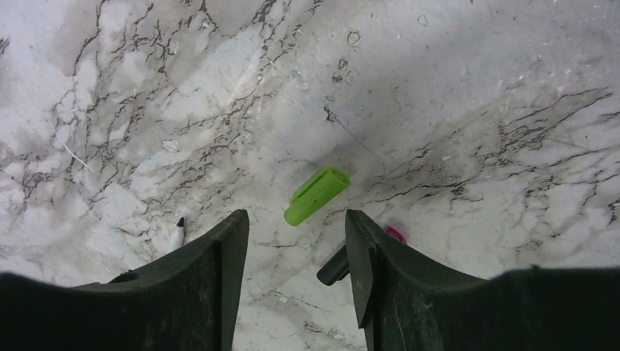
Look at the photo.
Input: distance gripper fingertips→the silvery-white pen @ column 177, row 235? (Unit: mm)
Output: 102
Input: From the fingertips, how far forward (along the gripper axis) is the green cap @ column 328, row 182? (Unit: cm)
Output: 1.8
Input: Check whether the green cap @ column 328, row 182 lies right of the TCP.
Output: Yes
